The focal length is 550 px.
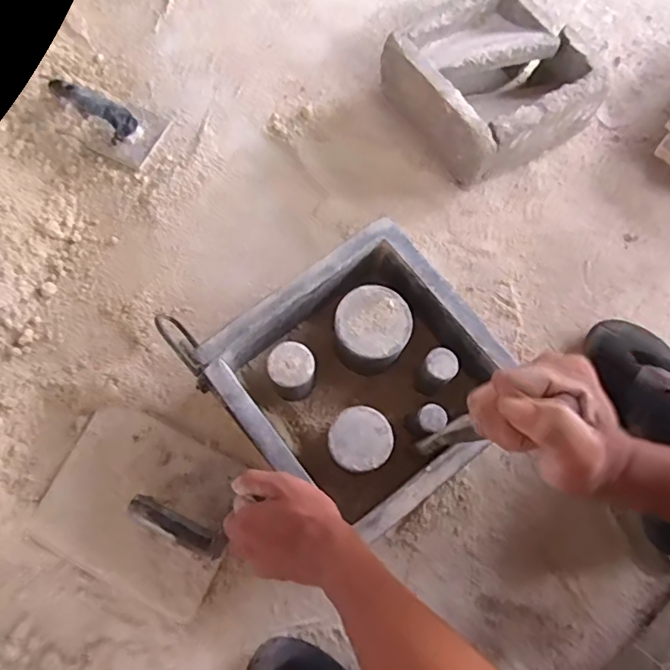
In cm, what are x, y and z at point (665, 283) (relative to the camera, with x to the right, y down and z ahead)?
(41.2, -6.5, 68.3)

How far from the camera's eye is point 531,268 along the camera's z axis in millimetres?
683

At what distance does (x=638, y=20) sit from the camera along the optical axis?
795 millimetres

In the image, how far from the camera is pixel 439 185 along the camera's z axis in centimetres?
70.9

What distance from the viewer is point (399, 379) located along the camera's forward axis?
0.58 m

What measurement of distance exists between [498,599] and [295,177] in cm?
54.8

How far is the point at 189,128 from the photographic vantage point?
735 millimetres

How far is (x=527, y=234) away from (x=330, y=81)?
34.0 cm

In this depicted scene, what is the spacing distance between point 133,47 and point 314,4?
26.6cm

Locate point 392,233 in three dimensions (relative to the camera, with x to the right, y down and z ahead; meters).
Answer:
(0.058, -0.102, 0.550)

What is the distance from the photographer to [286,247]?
2.259 ft

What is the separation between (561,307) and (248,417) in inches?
16.05

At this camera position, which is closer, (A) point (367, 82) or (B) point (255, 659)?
(B) point (255, 659)

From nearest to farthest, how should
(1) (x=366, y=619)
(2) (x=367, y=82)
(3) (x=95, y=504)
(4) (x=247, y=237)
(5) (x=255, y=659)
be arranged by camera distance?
1. (1) (x=366, y=619)
2. (5) (x=255, y=659)
3. (3) (x=95, y=504)
4. (4) (x=247, y=237)
5. (2) (x=367, y=82)

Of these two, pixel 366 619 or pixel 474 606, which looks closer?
pixel 366 619

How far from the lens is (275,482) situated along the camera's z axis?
0.46 metres

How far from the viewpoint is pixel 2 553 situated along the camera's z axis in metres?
0.57

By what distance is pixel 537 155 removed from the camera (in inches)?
28.62

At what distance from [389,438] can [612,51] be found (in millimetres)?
667

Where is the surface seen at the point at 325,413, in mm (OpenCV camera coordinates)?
(-10, 82, 573)

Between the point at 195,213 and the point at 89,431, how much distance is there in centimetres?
29.1

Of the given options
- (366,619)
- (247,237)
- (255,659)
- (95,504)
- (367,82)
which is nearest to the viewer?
(366,619)

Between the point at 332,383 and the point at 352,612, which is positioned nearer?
the point at 352,612
